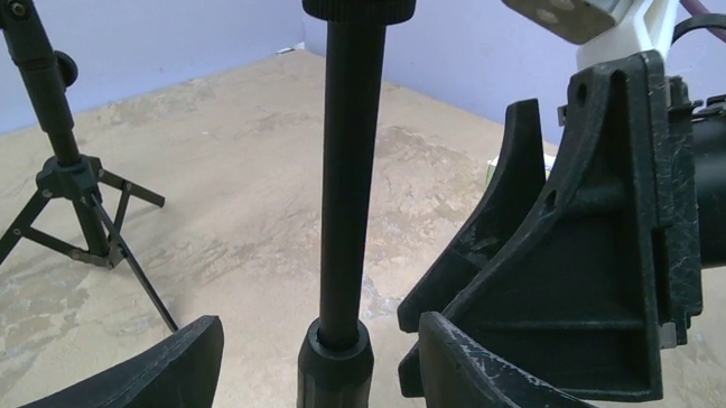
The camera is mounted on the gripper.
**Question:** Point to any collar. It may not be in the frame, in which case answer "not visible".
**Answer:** (336, 372)

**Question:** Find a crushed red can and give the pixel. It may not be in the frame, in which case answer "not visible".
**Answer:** not visible

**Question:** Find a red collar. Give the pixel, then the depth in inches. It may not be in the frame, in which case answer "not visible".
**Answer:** not visible

